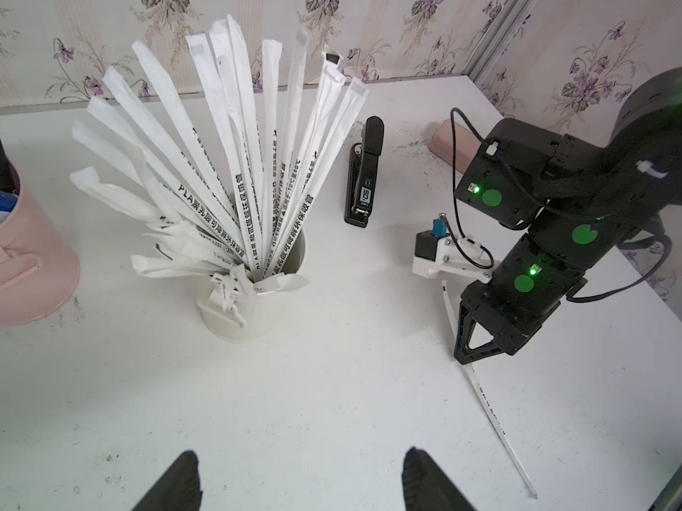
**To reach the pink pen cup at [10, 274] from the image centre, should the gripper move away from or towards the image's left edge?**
towards

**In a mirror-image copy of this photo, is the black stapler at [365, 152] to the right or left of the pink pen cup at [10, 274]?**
left

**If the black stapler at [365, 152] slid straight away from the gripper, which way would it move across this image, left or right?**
right

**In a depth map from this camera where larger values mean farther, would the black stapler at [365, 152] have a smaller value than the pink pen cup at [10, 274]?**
no

